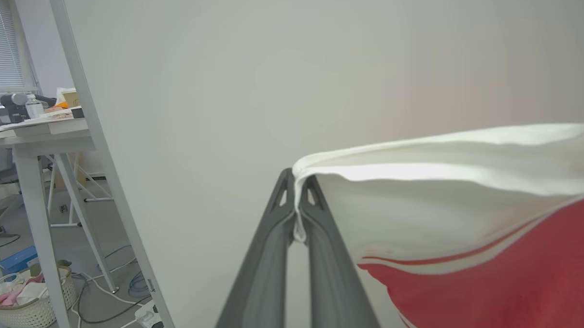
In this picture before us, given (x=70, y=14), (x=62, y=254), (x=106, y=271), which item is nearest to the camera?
(x=70, y=14)

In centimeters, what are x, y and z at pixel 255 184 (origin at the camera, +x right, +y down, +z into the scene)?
(-5.5, 3.0, 35.8)

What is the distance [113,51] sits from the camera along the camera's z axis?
1.017ft

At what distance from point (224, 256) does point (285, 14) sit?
38.2 cm

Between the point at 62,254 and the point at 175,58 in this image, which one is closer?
the point at 175,58

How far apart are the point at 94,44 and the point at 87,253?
1549mm

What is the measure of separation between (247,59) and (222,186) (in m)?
0.190

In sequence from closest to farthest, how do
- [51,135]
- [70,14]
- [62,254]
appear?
[70,14]
[51,135]
[62,254]

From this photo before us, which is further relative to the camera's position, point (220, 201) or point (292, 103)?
point (220, 201)

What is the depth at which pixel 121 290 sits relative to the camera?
3.476 feet

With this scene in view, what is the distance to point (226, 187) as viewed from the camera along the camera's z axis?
366 mm

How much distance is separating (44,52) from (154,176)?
8.513 feet

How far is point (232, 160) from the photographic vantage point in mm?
351

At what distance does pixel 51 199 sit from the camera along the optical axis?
5.835 feet

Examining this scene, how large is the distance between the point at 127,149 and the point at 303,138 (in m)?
0.281

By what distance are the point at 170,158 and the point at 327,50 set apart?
0.278 metres

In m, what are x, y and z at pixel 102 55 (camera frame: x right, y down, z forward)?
(-0.267, -0.153, 0.314)

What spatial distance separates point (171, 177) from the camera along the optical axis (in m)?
0.372

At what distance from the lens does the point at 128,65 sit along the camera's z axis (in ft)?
1.039

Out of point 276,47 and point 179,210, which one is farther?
point 179,210

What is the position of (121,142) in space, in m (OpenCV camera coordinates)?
(-0.269, -0.034, 0.361)

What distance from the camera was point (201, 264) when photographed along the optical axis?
1.387ft

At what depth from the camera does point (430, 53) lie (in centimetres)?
28.5
